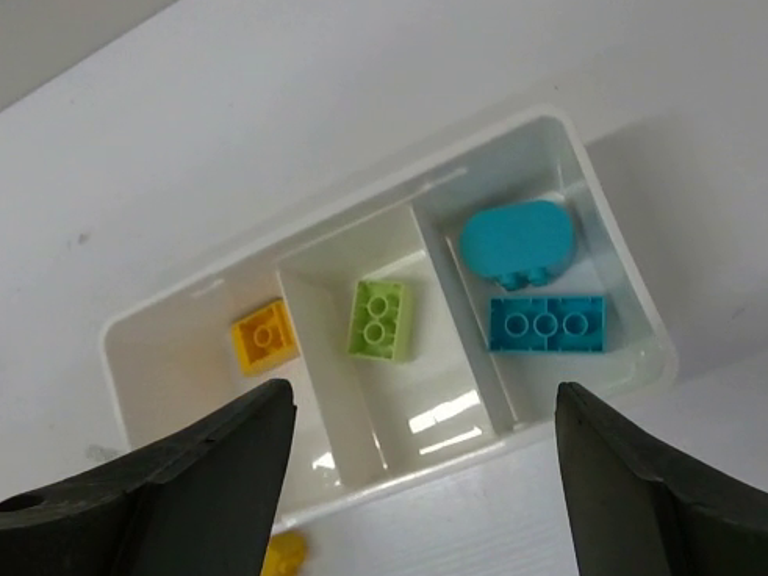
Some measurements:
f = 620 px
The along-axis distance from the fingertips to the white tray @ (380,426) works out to 11.1 centimetres.
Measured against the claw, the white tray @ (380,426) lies left.
